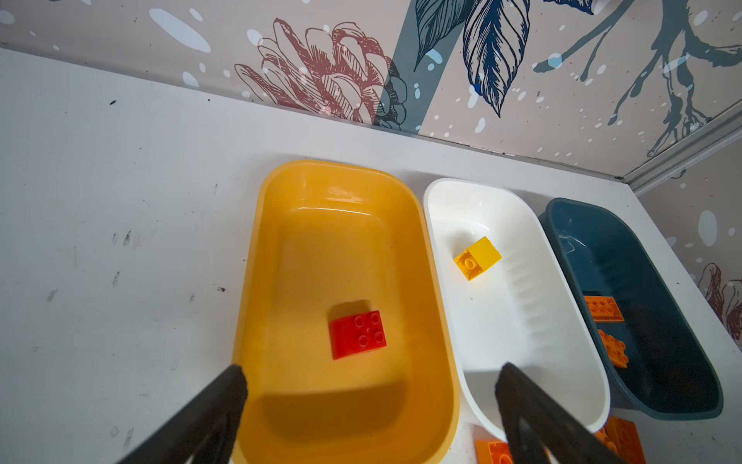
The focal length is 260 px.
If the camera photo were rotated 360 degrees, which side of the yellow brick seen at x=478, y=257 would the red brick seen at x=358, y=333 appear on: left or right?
left
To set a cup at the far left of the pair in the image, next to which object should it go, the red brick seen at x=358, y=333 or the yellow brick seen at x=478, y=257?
the red brick
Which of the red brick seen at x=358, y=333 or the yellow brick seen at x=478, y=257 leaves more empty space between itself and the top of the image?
the red brick
